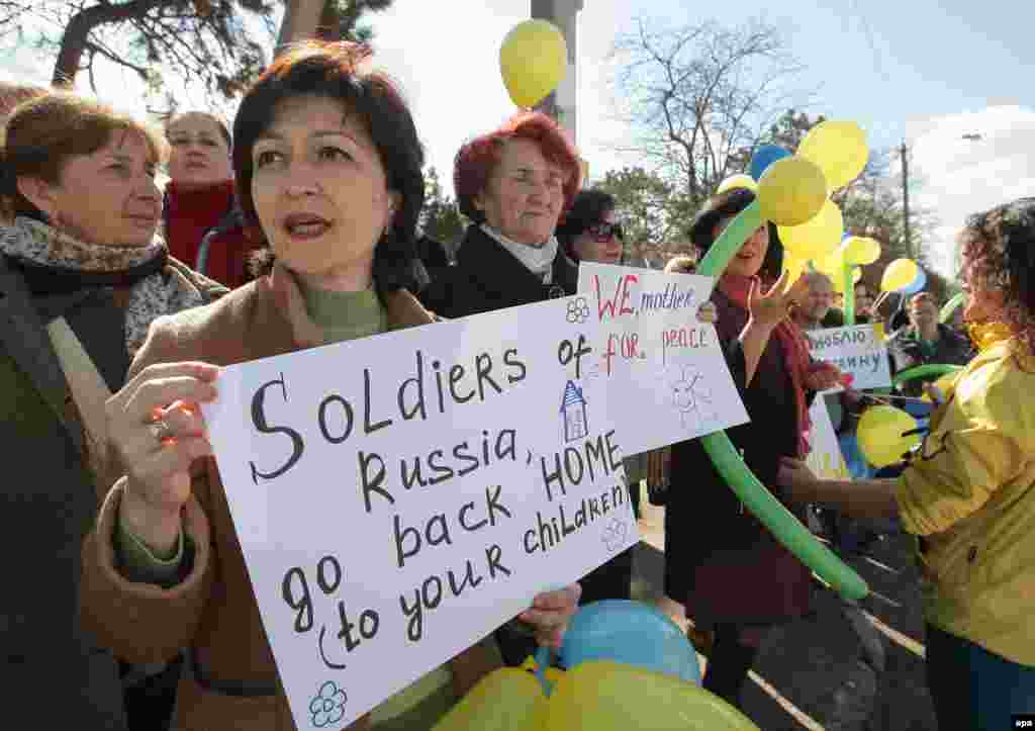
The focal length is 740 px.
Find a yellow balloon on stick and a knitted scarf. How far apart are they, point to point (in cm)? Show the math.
Yellow balloon on stick: pixel (532, 61), depth ≈ 200.6 cm
Knitted scarf: pixel (790, 351), depth ≈ 213.9 cm
Offset in the image plane ≈ 108.9 cm
Depth offset = 213.9 − 200.6 = 13.3 cm
Total distance = √(offset in the image plane² + depth offset²) = √(108.9² + 13.3²) = 109.7 cm
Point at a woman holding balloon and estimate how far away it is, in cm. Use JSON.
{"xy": [776, 429], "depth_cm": 204.7}
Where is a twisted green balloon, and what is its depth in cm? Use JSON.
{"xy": [738, 466], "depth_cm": 189.7}
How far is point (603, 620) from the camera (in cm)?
158.2
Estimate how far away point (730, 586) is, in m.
2.002
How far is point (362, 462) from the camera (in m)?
1.054
